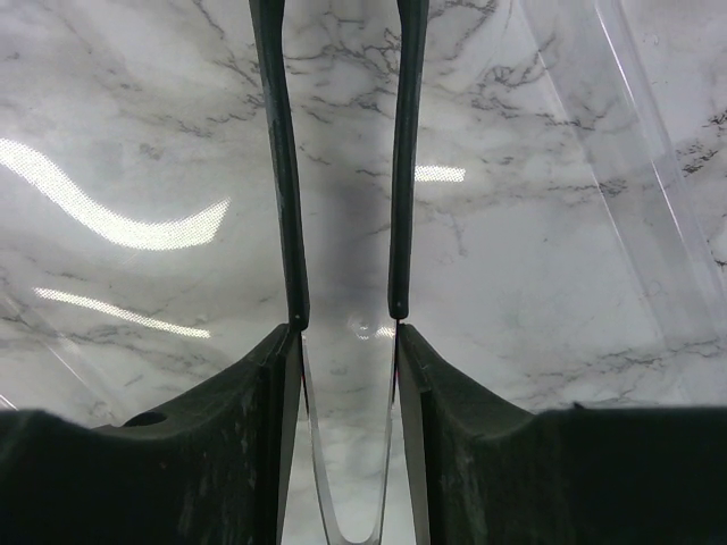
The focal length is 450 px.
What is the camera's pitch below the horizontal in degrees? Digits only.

72

